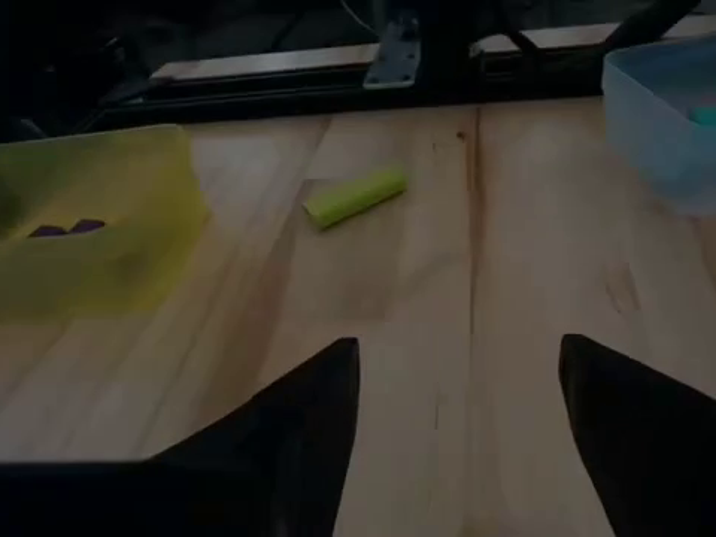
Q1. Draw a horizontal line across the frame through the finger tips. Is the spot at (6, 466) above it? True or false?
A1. False

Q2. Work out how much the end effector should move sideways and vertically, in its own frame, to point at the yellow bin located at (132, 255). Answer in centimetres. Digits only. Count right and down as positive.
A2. [-18.1, 3.2]

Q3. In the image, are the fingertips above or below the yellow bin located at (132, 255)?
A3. Below

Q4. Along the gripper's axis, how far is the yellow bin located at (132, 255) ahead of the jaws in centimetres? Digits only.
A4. 17.5

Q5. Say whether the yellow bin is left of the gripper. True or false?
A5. True

